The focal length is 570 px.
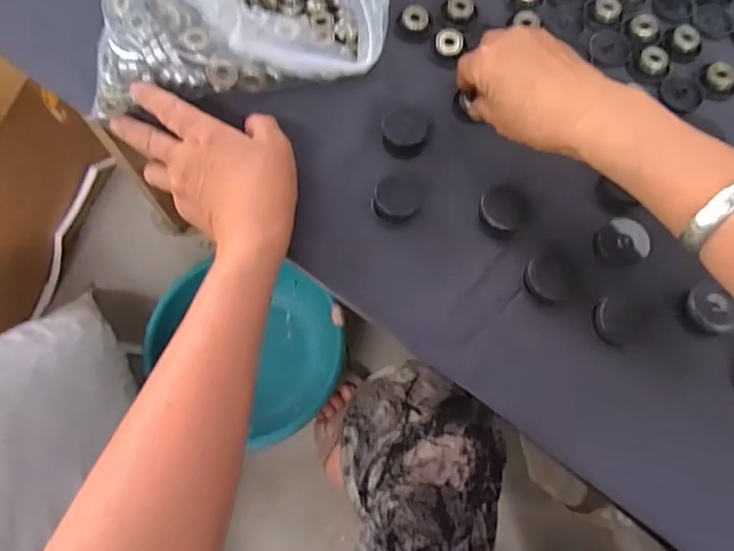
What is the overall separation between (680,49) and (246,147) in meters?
0.360

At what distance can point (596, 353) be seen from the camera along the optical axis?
0.379 metres

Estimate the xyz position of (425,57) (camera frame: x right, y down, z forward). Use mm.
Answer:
(48, -178, 443)

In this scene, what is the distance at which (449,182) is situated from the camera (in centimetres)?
40.7

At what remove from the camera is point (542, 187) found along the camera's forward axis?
405 mm

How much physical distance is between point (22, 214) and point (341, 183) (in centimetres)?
61.5

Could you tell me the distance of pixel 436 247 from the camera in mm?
394

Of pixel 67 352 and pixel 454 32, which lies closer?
pixel 454 32

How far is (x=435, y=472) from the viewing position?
0.404m

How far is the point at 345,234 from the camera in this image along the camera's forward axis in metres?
0.387

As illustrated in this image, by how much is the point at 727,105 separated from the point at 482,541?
0.376 m

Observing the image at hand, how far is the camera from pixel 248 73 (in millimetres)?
408

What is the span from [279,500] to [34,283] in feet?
1.542

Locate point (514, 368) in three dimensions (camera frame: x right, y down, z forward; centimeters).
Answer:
(9.6, 5.8, 38.1)

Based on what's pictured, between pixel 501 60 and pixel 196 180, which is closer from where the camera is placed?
pixel 501 60

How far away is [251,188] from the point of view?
36.1 centimetres

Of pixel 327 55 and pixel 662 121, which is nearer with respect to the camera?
pixel 662 121

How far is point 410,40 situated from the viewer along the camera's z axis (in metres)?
0.449

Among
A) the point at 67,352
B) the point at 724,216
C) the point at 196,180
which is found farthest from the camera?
the point at 67,352

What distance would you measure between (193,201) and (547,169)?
0.251 meters

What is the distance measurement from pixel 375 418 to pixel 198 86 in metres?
0.279

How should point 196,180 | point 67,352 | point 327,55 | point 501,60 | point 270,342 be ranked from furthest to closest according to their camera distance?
point 270,342 > point 67,352 > point 327,55 > point 196,180 > point 501,60

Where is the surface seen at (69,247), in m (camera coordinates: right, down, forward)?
(-0.457, -0.049, 0.885)
